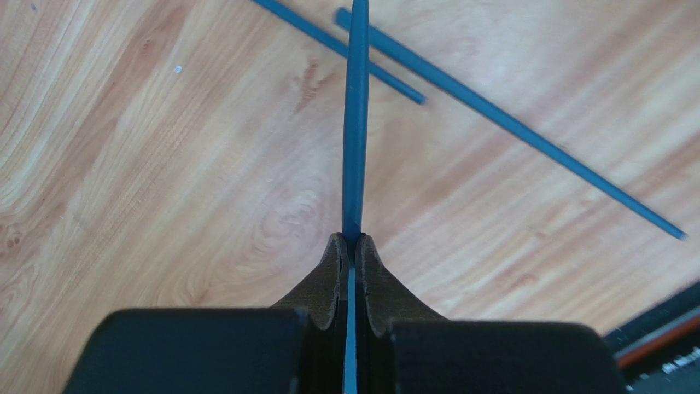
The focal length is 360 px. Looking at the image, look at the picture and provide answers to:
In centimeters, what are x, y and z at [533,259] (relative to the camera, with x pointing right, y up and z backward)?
(9.1, -3.0, -17.9)

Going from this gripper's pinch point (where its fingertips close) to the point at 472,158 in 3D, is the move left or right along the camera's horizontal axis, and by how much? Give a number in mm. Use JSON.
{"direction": "right", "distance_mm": 55}

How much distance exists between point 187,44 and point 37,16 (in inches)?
2.64

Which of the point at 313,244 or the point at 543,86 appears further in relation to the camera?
the point at 313,244

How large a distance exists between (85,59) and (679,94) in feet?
0.850

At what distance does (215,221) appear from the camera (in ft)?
0.608

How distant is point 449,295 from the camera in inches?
7.52

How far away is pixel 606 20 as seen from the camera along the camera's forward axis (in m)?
0.139

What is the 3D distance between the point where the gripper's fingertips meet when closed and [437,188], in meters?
0.051

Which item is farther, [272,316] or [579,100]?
[579,100]

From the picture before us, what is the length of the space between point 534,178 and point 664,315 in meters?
0.112

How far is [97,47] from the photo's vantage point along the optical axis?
158mm

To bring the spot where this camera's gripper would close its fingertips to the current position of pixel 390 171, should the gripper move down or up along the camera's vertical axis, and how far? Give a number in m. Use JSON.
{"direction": "up", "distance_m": 0.033}

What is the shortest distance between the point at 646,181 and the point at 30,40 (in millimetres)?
286

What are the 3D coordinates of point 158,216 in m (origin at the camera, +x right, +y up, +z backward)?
(-0.104, -0.008, -0.187)

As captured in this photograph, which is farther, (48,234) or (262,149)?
(48,234)

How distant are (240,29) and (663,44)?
0.172m

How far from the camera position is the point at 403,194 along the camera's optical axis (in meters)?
0.172

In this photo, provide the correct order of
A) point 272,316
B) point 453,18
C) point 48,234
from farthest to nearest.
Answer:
point 48,234 → point 453,18 → point 272,316

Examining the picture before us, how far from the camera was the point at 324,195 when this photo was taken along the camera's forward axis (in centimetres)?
17.5

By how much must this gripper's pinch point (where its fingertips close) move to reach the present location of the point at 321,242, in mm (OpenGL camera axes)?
(-17, -3, -36)

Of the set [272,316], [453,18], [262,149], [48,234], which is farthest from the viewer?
[48,234]

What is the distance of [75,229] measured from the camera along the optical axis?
0.194m

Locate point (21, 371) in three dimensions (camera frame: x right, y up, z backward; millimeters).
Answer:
(-226, -115, -238)

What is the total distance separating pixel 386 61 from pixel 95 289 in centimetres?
20.9

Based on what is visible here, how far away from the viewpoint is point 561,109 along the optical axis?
152 millimetres

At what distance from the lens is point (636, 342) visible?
7.74 inches
